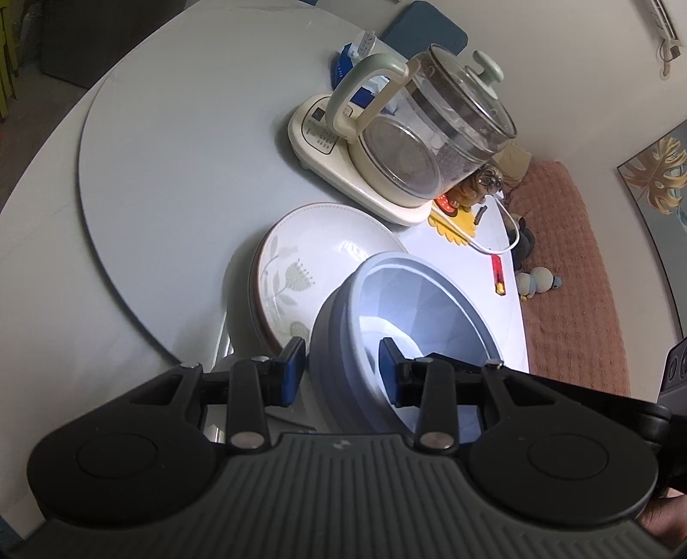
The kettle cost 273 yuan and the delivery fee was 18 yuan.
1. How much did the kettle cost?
273 yuan
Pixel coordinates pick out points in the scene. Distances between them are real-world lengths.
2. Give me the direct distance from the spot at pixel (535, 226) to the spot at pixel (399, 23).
around 1.321m
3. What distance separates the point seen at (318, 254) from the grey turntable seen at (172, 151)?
around 0.204m
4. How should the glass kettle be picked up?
By its handle, keeping it upright.
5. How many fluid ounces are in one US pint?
There are 16 US fluid ounces in one US pint.
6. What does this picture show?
A black gripper holds a pale blue bowl over a table with a plate and a glass kettle on it.
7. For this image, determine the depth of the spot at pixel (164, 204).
around 0.281m
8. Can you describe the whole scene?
A tilted view looks down on a white table with a large round grey surface on top. A glass kettle sits on its base near a patterned plate, and a black gripper has hold of a light blue bowl. Beyond the table there is a pinkish textured cover with a small toy on it, next to a pale wall with a picture.
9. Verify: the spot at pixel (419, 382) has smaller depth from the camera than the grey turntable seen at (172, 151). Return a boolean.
true
